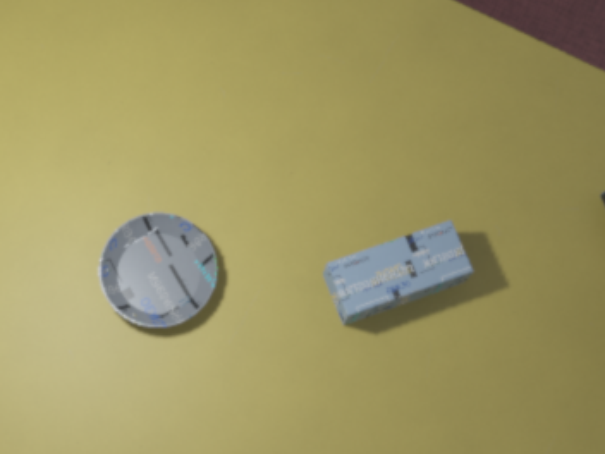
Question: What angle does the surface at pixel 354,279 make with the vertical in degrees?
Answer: 90 degrees

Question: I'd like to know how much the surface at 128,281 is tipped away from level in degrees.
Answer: 2 degrees

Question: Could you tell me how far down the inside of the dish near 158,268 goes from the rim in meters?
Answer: 0.013 m

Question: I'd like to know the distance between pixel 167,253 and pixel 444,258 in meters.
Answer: 0.195 m

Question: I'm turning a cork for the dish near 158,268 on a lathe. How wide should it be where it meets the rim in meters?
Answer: 0.081 m

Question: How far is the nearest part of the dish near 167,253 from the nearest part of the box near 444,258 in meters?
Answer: 0.076 m

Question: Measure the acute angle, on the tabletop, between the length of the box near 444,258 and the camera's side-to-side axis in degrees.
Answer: 21 degrees

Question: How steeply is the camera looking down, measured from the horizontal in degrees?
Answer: 73 degrees

